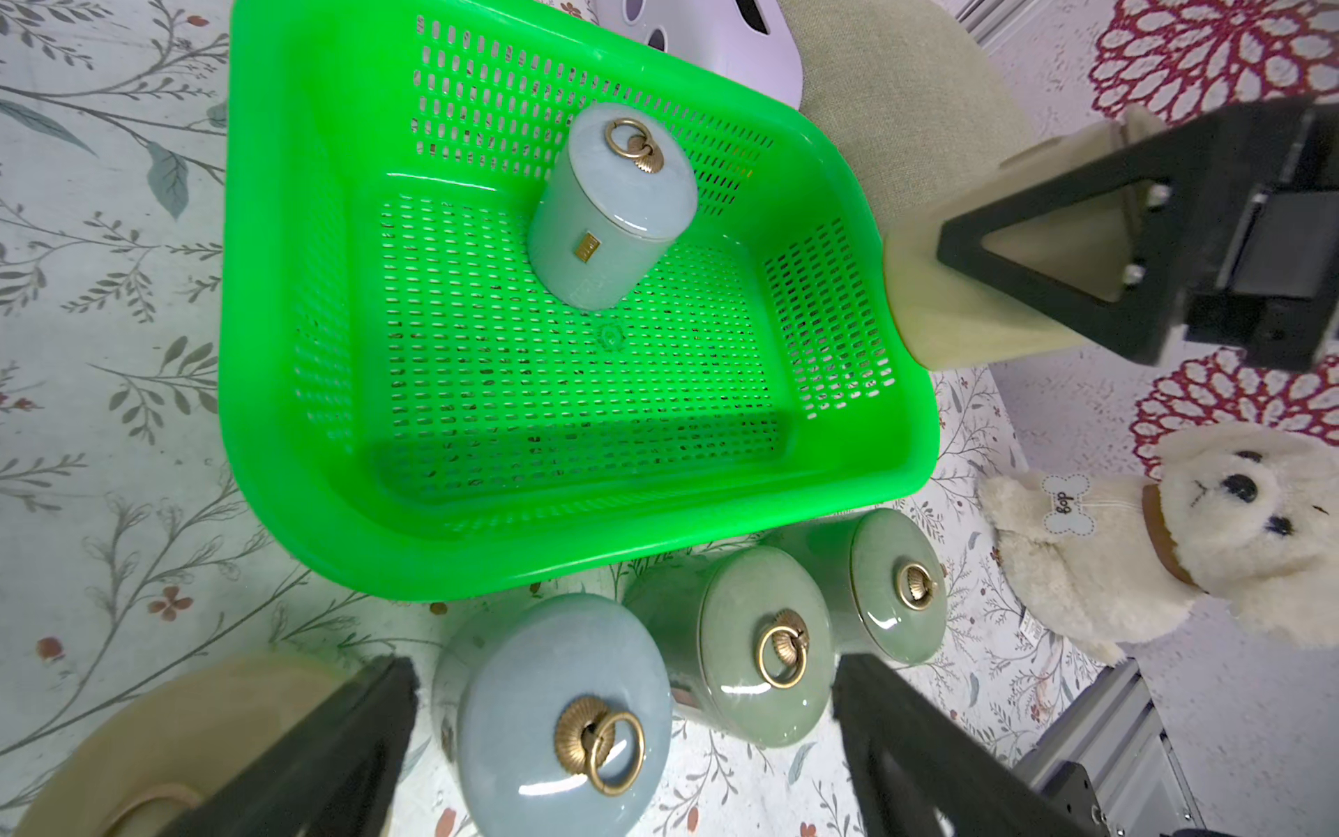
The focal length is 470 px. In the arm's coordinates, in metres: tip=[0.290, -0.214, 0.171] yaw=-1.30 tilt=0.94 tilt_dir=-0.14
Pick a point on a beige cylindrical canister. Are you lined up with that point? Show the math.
Beige cylindrical canister: at (934, 304)
Going straight down, the gripper lands at: (529, 650)
Offset right in the picture ≈ 0.150 m
Offset up in the picture ≈ 0.129 m
Picture right, in the arm's axes = (cos(yaw), sin(yaw)) = (cos(-1.30), sin(-1.30)) = (0.267, -0.964)
Picture up, in the arm's axes = (-sin(yaw), cos(yaw)) = (0.964, 0.267)
Move = offset right × picture right + offset up × picture up = 0.150 × (0.267, -0.964) + 0.129 × (0.964, 0.267) = (0.164, -0.110) m
New position = tip + move = (0.290, -0.214) + (0.164, -0.110) = (0.454, -0.324) m
Length of the move = √(0.164² + (-0.110)²) = 0.197 m
Lined up (within 0.02 m)? 0.197 ≥ 0.02, so no
